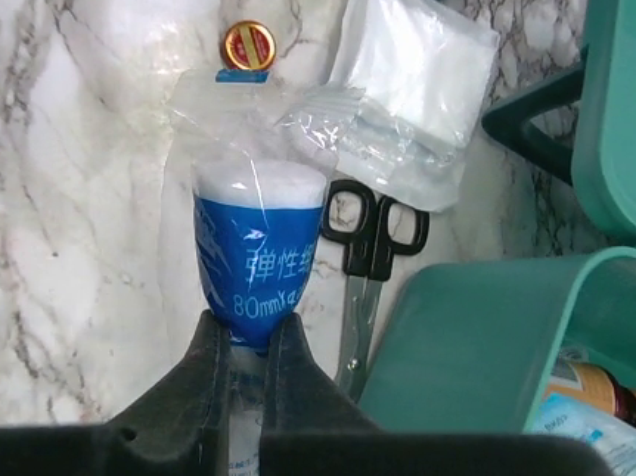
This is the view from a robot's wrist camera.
What's the camera's distance to the surface at (272, 286)? -> 12.6 cm
Judging from the image, how far is the surface at (143, 112) from the surface at (272, 286)? -> 17.1 cm
Which lies at a shorter distance from the camera: the surface at (143, 112) or the surface at (416, 428)? -> The surface at (416, 428)
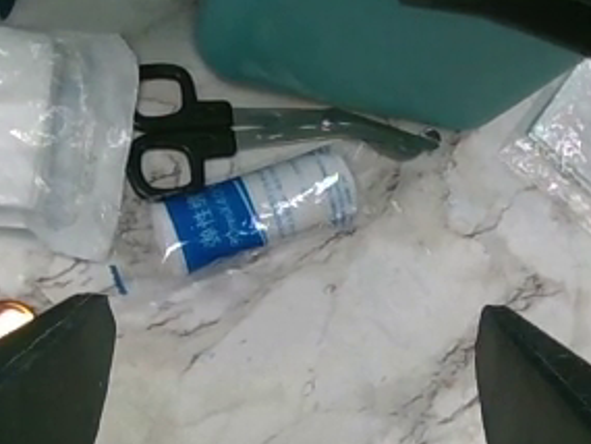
What's the camera's distance to the surface at (589, 117)? -> 41.1 cm
Judging from the image, how far is the surface at (206, 299) from the surface at (7, 104)? -> 11.1 cm
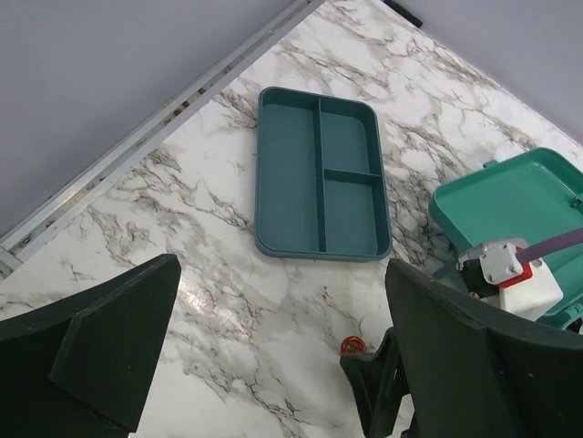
What's the camera's distance to the surface at (137, 150)? -> 41.0 cm
Judging from the image, how far is the surface at (427, 349) from the surface at (341, 398)? -> 28.7 cm
